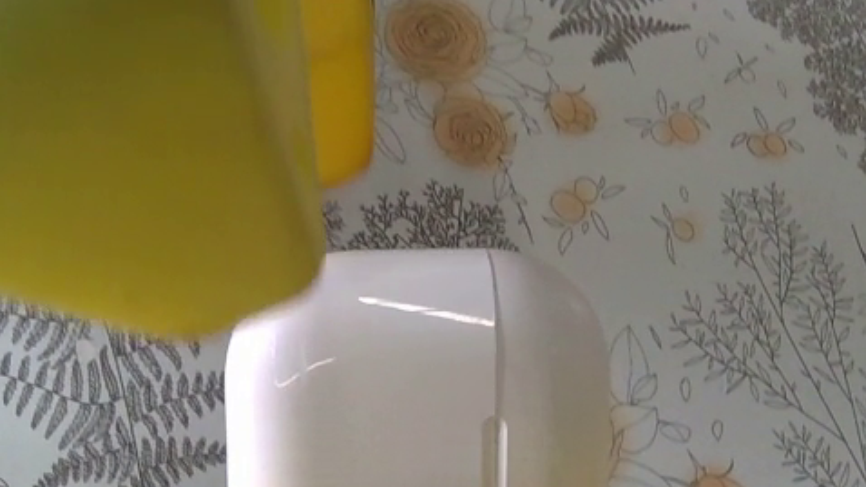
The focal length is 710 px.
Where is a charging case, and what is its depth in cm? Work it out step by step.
Location: (421, 433)
Endpoints: (229, 479), (607, 479)
Size in pixels = 607 - 229 = 378 px
True size ≈ 4.2 cm
Distance from the camera = focal length · true size / size in pixels = 710 · 4.2 / 378 = 7.9 cm
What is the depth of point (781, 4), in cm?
29.7
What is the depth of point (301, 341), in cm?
7.5
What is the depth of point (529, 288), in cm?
7.8
